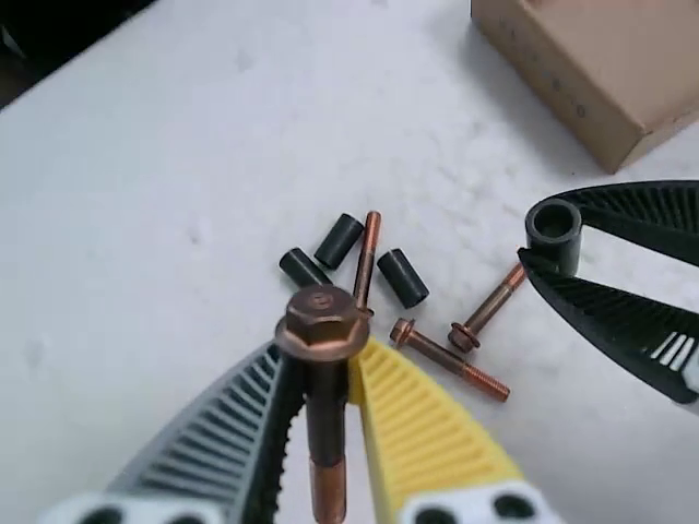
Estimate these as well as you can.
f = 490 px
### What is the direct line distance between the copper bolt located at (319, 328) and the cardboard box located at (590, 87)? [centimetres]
About 27.4 centimetres apart.

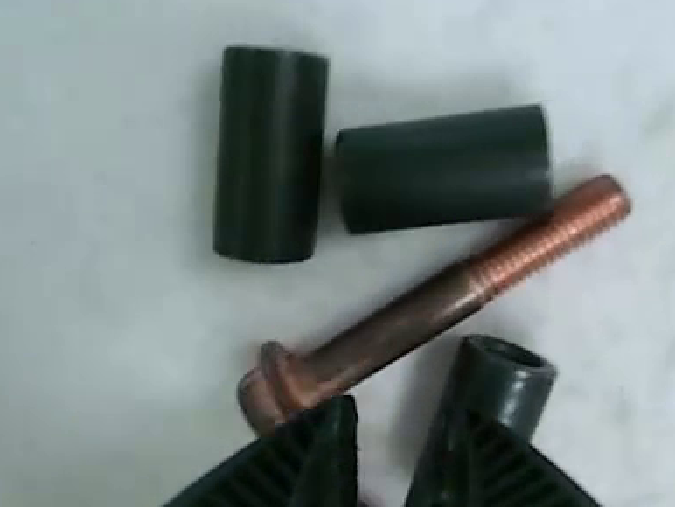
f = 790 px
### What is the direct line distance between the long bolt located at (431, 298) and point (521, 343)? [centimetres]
About 2.1 centimetres apart.

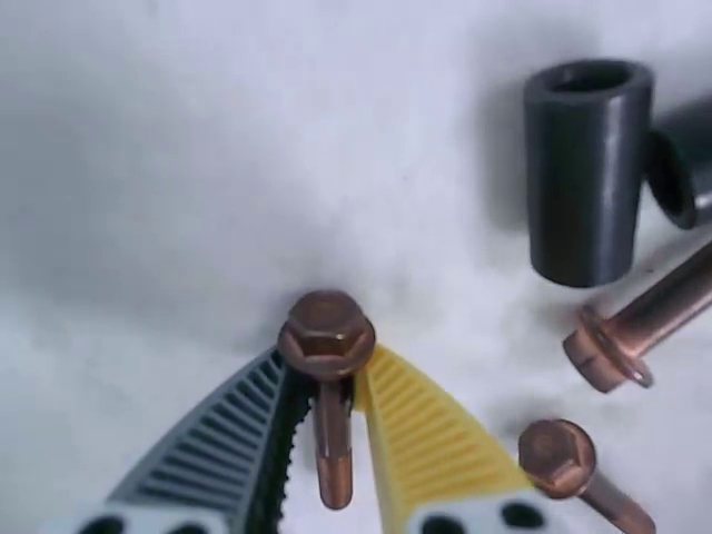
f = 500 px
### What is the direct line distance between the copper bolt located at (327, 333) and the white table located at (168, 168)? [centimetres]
About 4.5 centimetres apart.

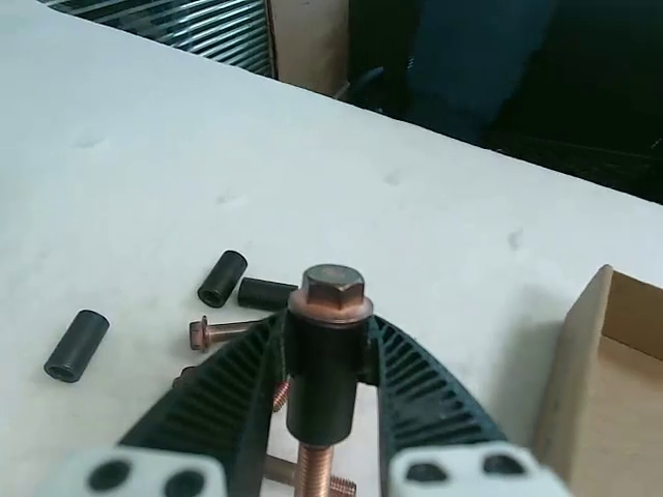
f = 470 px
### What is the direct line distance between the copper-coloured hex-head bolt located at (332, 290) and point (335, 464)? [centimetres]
About 14.4 centimetres apart.

